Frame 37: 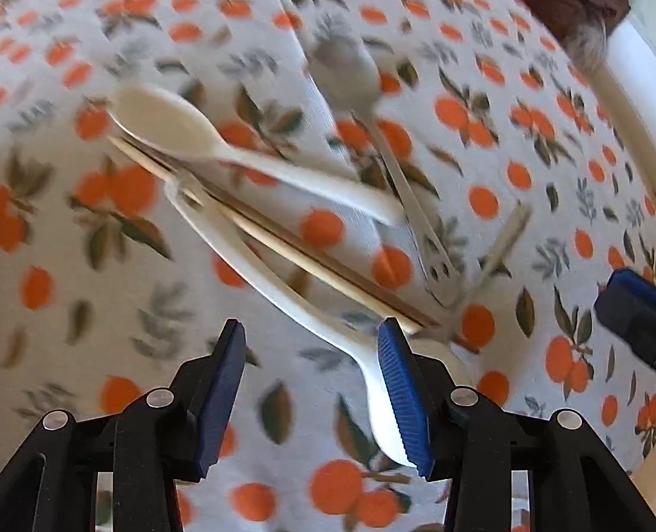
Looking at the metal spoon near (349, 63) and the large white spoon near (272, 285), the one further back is the metal spoon.
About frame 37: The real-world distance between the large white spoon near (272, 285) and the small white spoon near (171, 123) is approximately 4 in.
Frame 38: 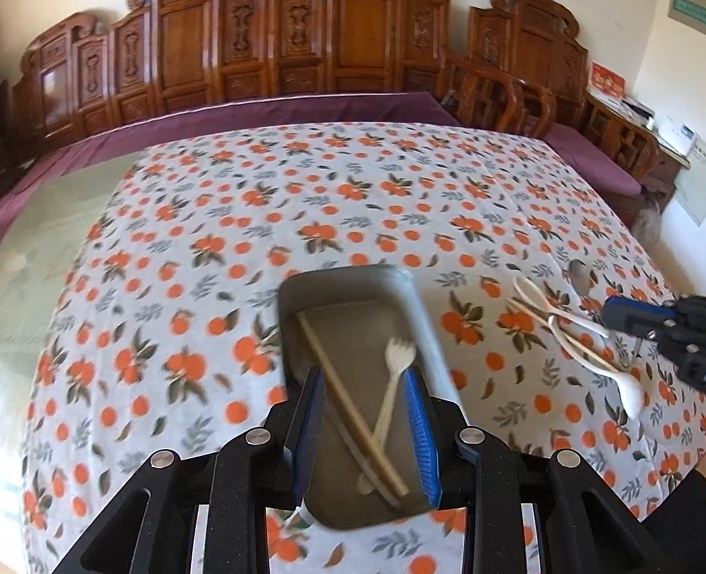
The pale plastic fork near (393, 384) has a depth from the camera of 10 in.
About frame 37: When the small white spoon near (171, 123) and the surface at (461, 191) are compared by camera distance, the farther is the surface at (461, 191).
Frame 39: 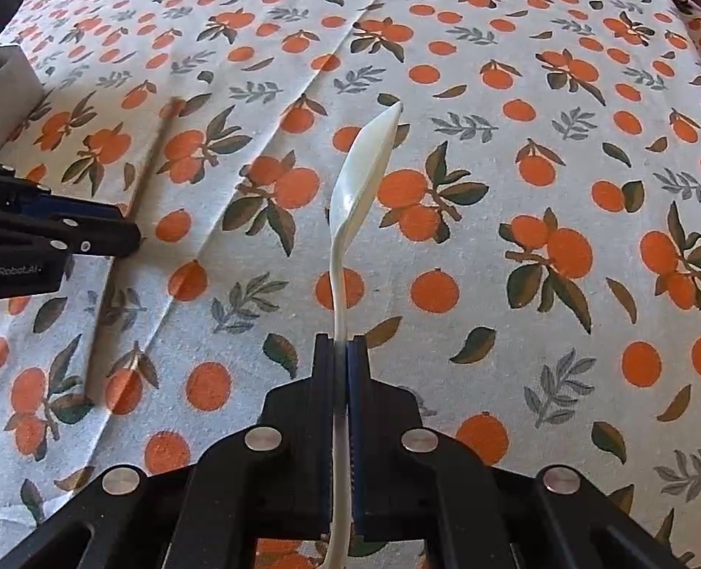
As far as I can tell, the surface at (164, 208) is 9 in from the camera.
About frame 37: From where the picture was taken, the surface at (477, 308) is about 7 in away.
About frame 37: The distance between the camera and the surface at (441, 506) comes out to 6 in.
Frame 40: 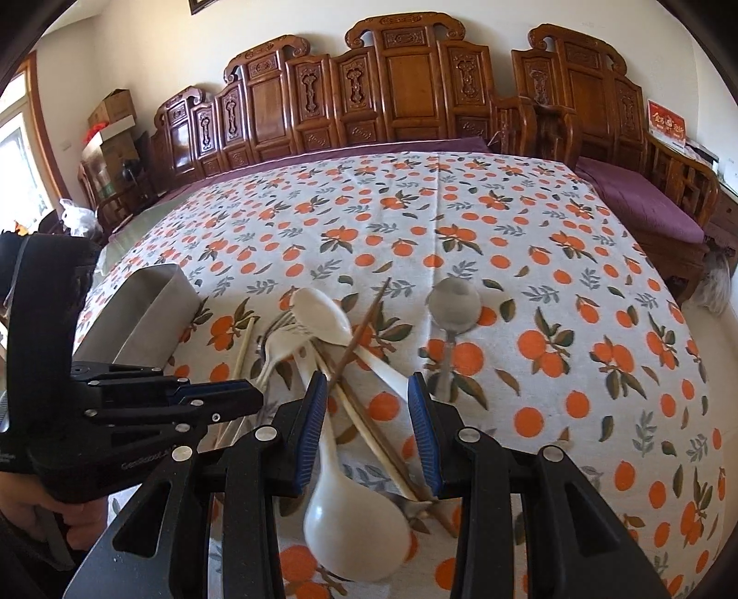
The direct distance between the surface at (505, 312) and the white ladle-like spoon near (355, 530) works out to 8 in.
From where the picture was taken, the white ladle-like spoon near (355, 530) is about 4 in away.
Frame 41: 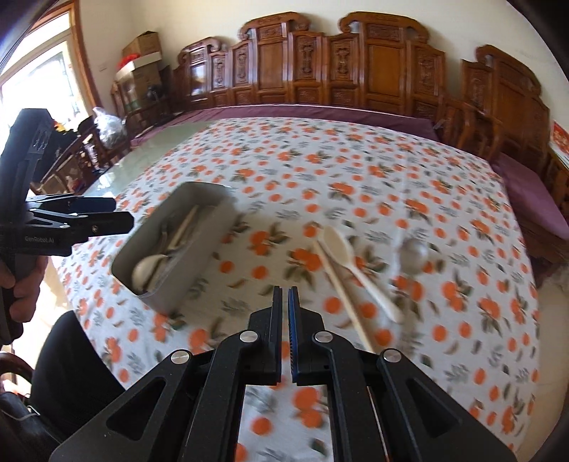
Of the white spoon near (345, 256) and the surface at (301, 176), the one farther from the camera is the surface at (301, 176).
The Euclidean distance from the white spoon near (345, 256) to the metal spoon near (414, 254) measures 4 in.
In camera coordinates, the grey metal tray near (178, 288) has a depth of 10 in.
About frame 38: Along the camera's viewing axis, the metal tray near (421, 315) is 11 in out.
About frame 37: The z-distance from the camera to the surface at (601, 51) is 42 in.
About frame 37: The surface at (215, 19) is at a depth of 8 in.
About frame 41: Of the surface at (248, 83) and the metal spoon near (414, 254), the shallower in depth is the metal spoon near (414, 254).
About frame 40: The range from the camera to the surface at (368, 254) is 12 in.
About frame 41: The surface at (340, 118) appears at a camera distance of 36 in.
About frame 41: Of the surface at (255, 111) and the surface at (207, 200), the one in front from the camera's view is the surface at (207, 200).
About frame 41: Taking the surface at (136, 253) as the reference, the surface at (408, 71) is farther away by 19 in.
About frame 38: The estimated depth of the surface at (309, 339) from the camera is 12 in.
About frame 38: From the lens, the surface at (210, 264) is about 14 in away.
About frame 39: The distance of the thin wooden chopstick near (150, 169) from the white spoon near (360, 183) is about 7 in.
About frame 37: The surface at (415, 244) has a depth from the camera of 7 in.
